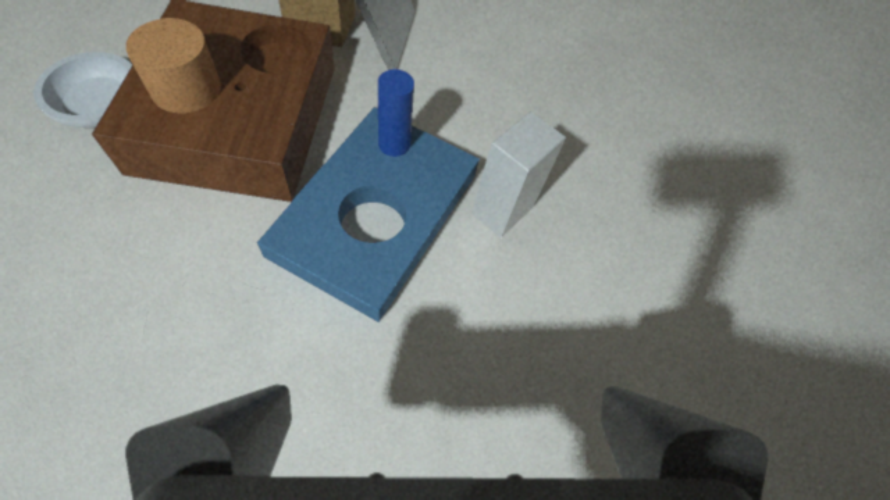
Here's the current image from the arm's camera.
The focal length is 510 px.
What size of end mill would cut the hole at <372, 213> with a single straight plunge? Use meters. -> 0.043 m
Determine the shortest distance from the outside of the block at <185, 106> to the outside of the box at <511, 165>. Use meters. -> 0.121 m
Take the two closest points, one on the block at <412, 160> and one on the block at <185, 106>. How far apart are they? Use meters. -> 0.010 m
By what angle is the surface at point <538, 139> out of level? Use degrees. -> 0°
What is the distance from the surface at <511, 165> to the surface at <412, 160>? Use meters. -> 0.084 m
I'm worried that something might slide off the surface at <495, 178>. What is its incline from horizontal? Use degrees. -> 90°
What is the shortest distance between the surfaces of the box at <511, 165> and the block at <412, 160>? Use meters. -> 0.013 m
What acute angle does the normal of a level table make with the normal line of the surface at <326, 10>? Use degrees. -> 90°
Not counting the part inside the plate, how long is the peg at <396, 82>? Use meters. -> 0.056 m
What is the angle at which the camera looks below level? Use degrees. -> 61°
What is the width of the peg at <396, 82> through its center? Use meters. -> 0.022 m
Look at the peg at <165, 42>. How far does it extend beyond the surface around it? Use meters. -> 0.035 m
